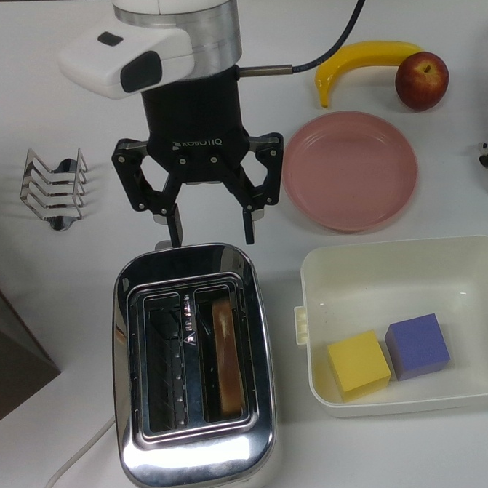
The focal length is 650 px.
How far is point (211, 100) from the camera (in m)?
0.486
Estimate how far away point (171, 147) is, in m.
0.530
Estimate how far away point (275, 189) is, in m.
0.561
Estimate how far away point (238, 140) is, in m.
0.531
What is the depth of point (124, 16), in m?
0.446
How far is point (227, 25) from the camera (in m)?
0.461
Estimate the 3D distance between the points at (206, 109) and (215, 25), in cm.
6.4
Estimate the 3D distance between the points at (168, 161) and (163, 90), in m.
0.079
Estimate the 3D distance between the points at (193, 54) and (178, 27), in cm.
2.2
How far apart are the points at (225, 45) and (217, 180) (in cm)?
12.6
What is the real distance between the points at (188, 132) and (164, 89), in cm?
3.6
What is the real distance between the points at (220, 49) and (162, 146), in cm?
10.7
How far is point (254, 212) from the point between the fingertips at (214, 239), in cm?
5.3
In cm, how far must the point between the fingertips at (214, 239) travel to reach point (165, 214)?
5.5
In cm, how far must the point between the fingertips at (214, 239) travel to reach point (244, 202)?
6.0
